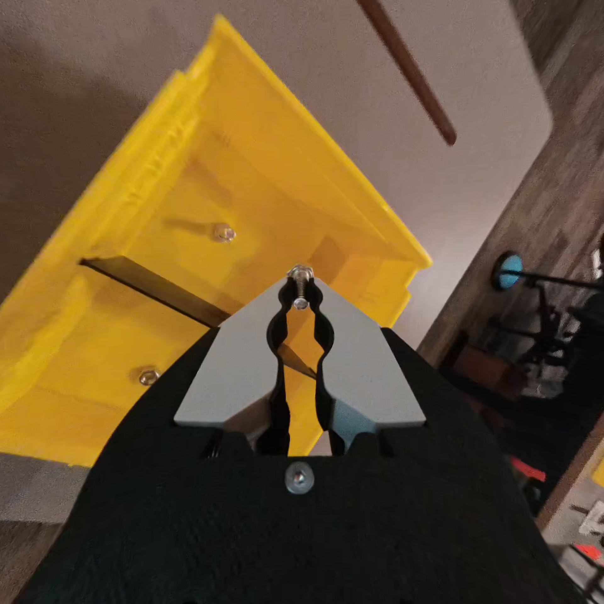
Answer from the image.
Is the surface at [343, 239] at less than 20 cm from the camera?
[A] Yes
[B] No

[B] No

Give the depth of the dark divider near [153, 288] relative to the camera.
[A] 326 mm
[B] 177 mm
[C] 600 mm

[B] 177 mm

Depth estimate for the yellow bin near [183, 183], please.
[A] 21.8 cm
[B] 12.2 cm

[A] 21.8 cm

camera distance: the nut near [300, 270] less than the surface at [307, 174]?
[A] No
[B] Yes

[B] Yes

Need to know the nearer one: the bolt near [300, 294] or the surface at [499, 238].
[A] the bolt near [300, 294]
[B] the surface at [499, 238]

[A] the bolt near [300, 294]

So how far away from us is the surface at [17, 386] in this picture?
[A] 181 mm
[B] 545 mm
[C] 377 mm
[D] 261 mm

[A] 181 mm

